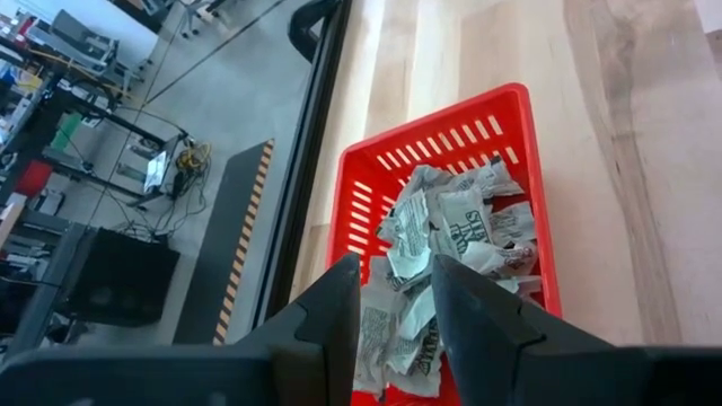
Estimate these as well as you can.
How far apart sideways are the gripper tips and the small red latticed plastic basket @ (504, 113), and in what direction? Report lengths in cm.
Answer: right by 5.9
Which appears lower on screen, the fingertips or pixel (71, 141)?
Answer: The fingertips.
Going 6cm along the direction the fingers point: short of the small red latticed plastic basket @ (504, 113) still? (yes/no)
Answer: Yes.
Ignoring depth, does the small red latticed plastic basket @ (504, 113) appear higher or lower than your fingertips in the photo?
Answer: Higher.
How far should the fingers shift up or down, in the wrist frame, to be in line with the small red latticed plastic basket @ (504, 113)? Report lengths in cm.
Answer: up by 3.7
